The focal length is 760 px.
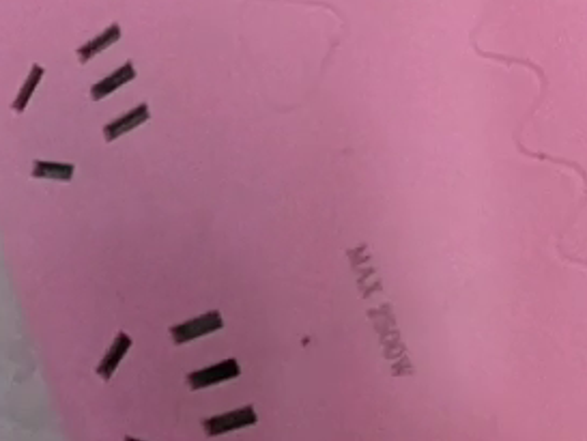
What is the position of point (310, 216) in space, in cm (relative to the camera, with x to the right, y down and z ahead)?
(0.2, -0.1, 8.8)

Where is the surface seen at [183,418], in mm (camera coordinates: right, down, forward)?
(-14, 26, 95)

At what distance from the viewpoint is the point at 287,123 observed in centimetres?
8.9

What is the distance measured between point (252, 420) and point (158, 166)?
0.113ft

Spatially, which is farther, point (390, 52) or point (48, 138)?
point (48, 138)

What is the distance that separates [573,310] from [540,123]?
2.0cm

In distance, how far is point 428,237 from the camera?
0.083 metres

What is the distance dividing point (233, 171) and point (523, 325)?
0.127 ft

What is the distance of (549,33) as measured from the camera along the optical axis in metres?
0.078

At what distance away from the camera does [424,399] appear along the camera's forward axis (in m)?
0.083

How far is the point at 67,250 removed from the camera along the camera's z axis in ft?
0.340

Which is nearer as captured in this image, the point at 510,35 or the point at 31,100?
the point at 510,35

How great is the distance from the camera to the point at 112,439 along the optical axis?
0.100 m

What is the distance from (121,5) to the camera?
0.325 feet

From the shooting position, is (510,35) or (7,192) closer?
(510,35)

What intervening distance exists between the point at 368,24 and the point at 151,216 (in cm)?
3.7

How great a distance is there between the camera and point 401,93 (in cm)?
8.4

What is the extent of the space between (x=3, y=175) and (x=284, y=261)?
0.048 m

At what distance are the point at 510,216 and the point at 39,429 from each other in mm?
100

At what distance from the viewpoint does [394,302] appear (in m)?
0.084

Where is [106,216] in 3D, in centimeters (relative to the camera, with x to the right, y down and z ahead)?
(-2.5, -0.1, 10.0)
